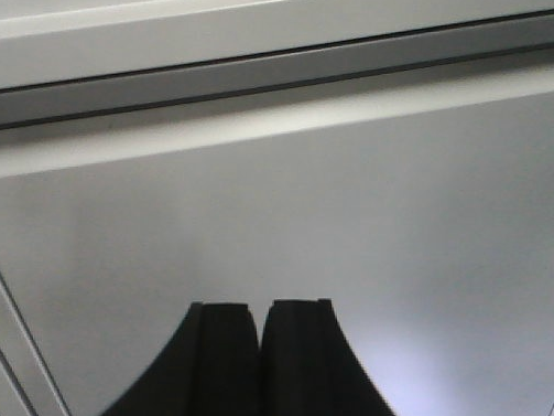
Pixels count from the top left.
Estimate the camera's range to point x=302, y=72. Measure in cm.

27.5 centimetres.

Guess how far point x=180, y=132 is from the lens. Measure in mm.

288 millimetres.

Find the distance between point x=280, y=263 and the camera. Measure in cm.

35.4 centimetres.

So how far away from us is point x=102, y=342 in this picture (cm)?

37.0 centimetres.

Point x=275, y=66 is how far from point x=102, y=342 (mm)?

225 millimetres.

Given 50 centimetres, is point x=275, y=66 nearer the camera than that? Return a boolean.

True

